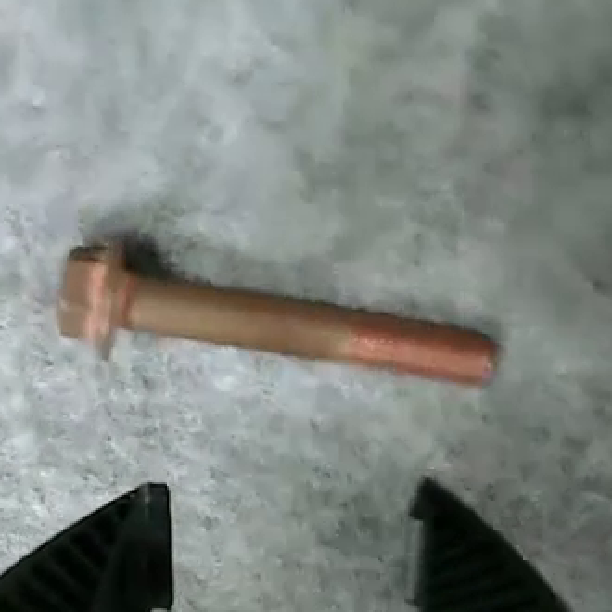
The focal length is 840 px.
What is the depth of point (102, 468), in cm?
17.7
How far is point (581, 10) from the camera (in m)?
0.12
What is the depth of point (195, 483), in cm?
17.8
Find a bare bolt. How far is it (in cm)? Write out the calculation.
Pixel: (273, 325)
Edge pixels: (61, 290), (436, 320)
Apparent size = √((436 - 61)² + (320 - 290)²) = 376 px
Physical size ≈ 6.6 cm
Depth = focal length × physical size / apparent size = 840 × 6.6 / 376 = 14.7 cm
